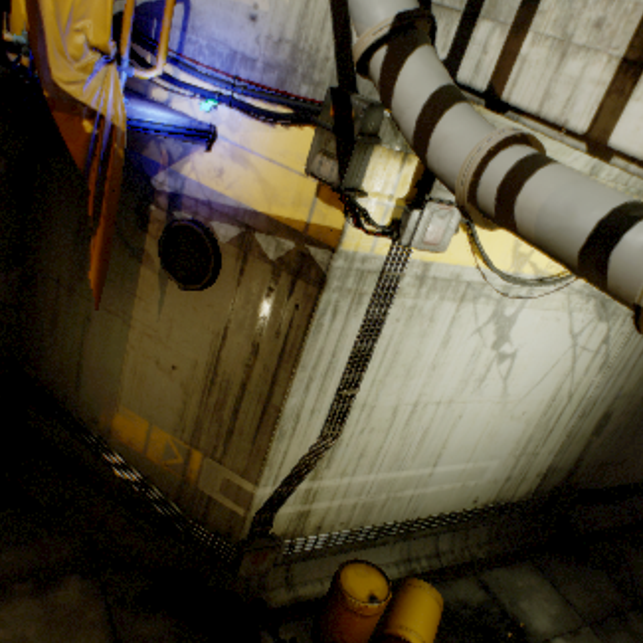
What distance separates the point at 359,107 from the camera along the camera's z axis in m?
5.80

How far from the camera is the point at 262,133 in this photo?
671 centimetres

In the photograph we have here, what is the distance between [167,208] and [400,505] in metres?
5.60

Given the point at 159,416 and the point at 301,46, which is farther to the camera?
the point at 159,416

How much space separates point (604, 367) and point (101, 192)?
8.11 meters

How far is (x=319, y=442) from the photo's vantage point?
8.02 metres

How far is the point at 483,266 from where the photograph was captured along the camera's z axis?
7.77m

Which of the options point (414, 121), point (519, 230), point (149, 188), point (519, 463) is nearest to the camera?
point (519, 230)

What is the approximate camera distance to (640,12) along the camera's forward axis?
3.78 m

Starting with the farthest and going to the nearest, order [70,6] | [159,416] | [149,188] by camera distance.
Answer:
[159,416] > [149,188] > [70,6]

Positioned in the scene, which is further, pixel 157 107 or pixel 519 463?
pixel 519 463

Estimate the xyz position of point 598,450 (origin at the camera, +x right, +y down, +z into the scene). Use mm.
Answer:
(5395, 2506, 11849)

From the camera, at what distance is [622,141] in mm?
3817

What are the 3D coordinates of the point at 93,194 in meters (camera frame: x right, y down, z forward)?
(-2.26, -1.24, 6.59)

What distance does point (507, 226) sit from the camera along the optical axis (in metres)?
3.90

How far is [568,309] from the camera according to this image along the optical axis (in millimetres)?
9030

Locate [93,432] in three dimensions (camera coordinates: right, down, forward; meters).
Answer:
(-3.18, 1.58, 9.01)

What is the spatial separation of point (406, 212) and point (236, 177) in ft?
6.11

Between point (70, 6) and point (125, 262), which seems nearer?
point (70, 6)

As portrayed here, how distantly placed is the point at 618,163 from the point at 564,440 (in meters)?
8.15

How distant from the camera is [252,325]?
7387mm

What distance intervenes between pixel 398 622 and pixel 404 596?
20.6 inches

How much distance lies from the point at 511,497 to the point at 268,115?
26.7 ft
